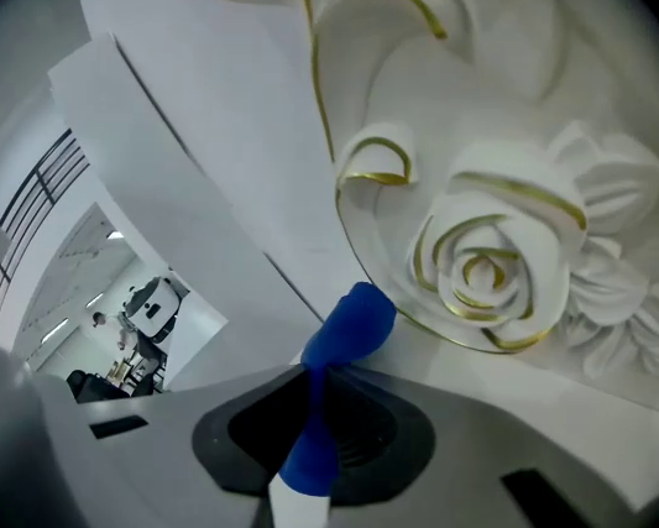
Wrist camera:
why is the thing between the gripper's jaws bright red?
it's not red, the thing between the jaws is blue.
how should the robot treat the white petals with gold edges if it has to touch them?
touch them lightly and avoid pushing or scraping the raised edges, since they could chip or bend.
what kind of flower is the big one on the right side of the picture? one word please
rose
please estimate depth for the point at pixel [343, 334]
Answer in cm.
About 11.0 centimetres.
